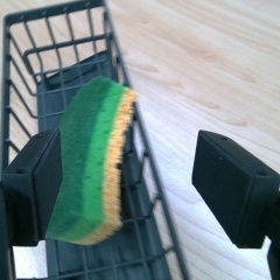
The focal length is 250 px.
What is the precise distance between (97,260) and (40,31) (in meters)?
0.318

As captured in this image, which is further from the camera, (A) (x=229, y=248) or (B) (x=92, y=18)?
(B) (x=92, y=18)

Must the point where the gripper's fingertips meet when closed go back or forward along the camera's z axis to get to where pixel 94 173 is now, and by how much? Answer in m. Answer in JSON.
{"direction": "forward", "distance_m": 0.020}

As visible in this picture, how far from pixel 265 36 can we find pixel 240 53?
45mm

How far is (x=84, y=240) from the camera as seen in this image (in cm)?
12.9

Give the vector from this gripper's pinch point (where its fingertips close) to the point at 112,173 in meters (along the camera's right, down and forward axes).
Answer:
(-0.009, 0.012, 0.027)

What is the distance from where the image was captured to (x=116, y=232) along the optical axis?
0.606 feet

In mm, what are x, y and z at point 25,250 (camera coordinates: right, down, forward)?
(-101, 98, 212)

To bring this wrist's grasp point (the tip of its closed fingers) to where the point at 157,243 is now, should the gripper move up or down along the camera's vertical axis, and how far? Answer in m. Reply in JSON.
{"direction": "down", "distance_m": 0.068}

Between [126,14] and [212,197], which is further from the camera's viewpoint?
[126,14]

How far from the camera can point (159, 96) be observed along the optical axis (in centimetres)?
29.6

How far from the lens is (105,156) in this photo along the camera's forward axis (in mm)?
141

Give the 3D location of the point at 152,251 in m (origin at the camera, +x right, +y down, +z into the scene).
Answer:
(0.008, 0.079, 0.182)

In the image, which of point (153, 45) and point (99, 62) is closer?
point (99, 62)

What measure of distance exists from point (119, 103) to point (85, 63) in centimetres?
13.7

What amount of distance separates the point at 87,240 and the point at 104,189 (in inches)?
1.10

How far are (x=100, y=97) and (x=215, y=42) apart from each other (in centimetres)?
24.6

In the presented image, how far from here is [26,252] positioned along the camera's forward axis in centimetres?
21.1

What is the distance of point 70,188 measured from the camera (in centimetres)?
12.4

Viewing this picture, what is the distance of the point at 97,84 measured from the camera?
154 mm

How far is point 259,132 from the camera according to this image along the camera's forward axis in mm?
276

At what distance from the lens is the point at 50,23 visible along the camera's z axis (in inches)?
14.07

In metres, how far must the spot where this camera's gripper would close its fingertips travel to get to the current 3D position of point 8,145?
0.088

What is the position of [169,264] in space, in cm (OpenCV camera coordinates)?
(2.4, 10.2, 21.3)

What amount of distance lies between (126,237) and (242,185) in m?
0.127

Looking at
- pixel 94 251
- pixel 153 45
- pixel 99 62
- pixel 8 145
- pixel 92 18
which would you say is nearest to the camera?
pixel 8 145

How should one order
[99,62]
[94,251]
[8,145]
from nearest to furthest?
[8,145], [94,251], [99,62]
